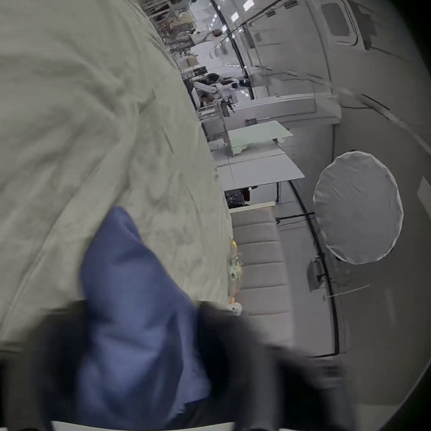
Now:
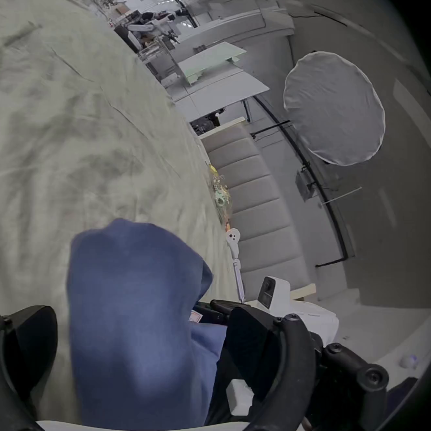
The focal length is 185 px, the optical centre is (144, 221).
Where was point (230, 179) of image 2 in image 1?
[246, 258]
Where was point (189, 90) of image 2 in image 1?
[231, 160]
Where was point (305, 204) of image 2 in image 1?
[310, 294]
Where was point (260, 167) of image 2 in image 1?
[276, 253]
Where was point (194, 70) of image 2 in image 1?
[241, 142]
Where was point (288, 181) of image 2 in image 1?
[298, 271]
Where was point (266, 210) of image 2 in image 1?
[271, 293]
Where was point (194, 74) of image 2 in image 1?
[239, 146]
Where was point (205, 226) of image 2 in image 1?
[217, 295]
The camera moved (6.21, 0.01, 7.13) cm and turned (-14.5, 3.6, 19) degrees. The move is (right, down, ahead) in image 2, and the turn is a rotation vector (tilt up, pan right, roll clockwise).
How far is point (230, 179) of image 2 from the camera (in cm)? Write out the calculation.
In image 1: (246, 258)
Lens distortion: too large to triangulate
Estimated depth ~ 101.3 cm
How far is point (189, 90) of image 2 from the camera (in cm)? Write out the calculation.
In image 1: (231, 160)
Lens distortion: too large to triangulate
Estimated depth ~ 298.1 cm
